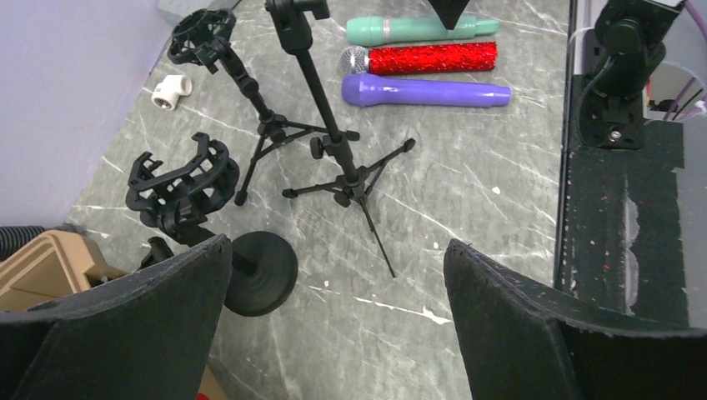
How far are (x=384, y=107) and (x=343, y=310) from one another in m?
0.30

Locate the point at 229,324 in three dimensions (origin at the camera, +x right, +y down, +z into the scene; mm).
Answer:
(-154, 153, 449)

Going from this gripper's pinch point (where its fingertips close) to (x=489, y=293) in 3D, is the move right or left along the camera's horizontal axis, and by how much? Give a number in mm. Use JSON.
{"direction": "right", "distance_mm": 44}

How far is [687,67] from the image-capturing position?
477 mm

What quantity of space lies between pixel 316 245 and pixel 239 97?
1.005 ft

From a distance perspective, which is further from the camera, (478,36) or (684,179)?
(478,36)

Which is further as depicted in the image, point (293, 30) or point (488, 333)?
point (293, 30)

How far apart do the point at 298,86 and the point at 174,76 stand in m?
0.22

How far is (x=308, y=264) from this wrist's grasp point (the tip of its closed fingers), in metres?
0.32

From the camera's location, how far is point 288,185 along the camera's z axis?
0.52 m

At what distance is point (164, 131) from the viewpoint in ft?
1.99

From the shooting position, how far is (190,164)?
32.2 cm

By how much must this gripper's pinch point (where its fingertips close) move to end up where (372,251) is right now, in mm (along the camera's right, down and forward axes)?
(31, 44, 306)

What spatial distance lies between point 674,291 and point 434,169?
0.29 metres

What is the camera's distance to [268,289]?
444mm

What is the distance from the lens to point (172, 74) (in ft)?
2.17

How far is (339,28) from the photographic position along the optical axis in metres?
0.63

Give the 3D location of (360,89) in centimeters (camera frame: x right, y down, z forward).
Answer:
(1.1, -16.0, 51.2)

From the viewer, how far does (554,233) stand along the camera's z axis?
0.42 metres

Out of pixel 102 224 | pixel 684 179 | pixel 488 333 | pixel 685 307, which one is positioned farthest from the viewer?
pixel 102 224

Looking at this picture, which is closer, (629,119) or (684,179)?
(684,179)

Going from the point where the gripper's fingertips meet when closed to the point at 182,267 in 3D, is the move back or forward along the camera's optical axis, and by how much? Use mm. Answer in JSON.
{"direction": "back", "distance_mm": 44}

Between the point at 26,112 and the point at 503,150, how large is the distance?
0.67 metres

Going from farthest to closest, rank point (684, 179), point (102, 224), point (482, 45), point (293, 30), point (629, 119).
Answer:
point (102, 224) → point (482, 45) → point (629, 119) → point (684, 179) → point (293, 30)

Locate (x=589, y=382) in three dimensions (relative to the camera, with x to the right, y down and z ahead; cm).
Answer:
(3.9, 3.0, 5.9)

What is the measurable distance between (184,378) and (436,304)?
0.35m

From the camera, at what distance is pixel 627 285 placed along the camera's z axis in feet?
1.26
